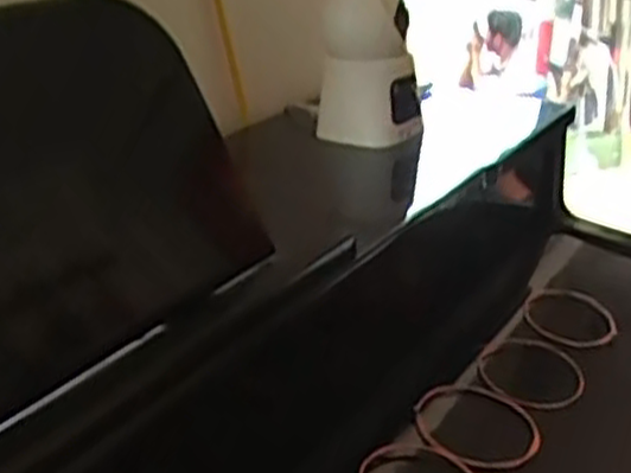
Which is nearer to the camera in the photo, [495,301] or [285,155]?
[285,155]

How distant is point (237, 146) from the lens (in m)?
0.809

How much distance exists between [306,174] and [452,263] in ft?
0.617

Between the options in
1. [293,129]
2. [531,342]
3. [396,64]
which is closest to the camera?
[531,342]

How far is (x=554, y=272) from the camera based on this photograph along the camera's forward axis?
0.833 meters

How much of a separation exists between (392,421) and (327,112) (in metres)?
0.252

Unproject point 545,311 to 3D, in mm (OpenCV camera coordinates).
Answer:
(177, 58, 713)

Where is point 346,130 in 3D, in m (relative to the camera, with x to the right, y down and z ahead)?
(0.025, -0.084, 0.735)

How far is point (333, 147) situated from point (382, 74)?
0.251 ft

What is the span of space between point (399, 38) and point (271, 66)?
0.174 meters

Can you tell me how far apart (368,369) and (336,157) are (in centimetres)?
17.2

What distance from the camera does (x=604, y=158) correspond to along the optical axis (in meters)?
2.807

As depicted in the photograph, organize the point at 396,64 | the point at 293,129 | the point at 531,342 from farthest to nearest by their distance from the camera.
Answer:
1. the point at 293,129
2. the point at 396,64
3. the point at 531,342

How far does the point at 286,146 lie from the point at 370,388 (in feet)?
0.713

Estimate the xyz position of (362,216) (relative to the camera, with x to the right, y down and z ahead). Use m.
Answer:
(0.039, -0.017, 0.772)

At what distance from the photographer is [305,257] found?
817 millimetres

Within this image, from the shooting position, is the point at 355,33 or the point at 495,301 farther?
the point at 495,301

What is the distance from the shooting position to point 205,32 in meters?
0.771

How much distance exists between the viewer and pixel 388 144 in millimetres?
713

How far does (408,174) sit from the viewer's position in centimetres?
74.3

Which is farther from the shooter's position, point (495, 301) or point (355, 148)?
point (495, 301)

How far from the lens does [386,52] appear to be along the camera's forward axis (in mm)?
717

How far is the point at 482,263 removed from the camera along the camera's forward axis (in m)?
0.869
